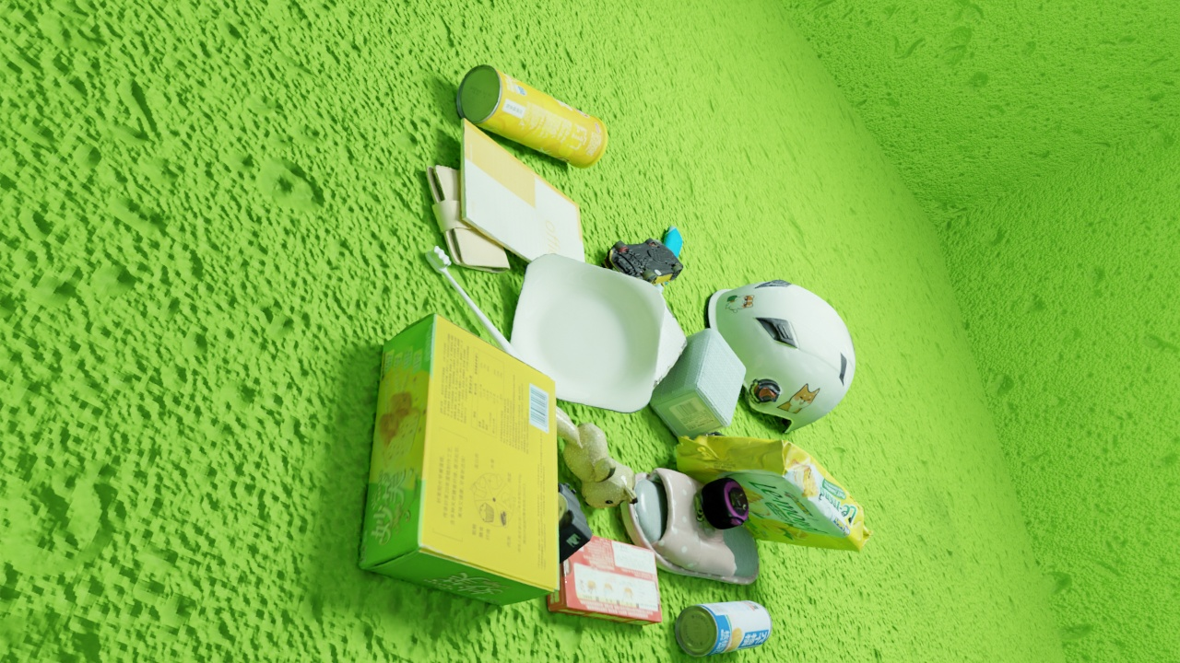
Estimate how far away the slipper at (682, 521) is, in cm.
99.2
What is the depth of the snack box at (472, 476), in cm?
71.6
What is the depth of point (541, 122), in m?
1.009
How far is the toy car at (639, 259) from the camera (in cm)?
114.8
